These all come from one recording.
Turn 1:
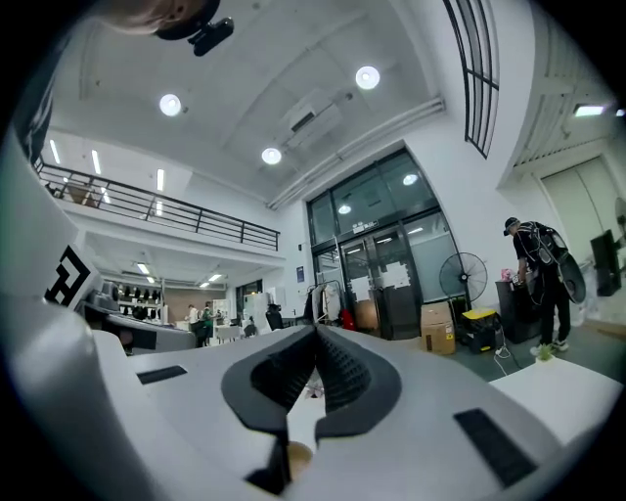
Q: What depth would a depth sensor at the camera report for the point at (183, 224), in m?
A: 2.90
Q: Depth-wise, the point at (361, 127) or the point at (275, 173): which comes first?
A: point at (361, 127)
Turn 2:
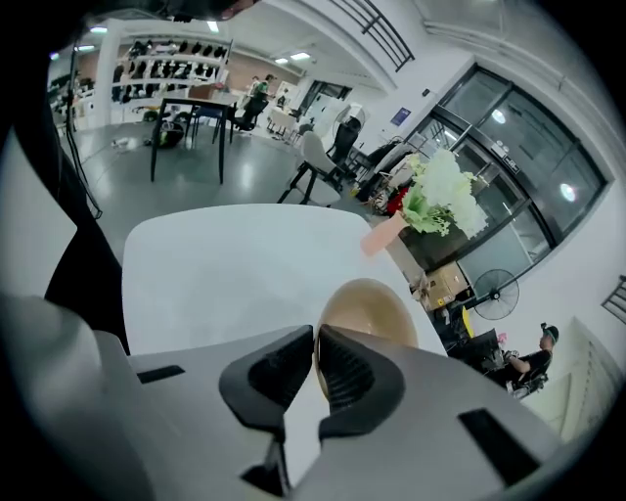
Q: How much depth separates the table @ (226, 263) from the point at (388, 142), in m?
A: 2.54
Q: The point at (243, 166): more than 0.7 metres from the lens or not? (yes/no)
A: Yes.
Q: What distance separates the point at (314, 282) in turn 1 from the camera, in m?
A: 4.42
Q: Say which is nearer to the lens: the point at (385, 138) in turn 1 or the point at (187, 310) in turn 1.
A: point at (385, 138) in turn 1
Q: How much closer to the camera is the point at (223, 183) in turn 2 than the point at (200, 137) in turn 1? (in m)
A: 1.85
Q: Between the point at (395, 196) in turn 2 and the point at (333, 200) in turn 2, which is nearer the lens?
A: point at (333, 200) in turn 2
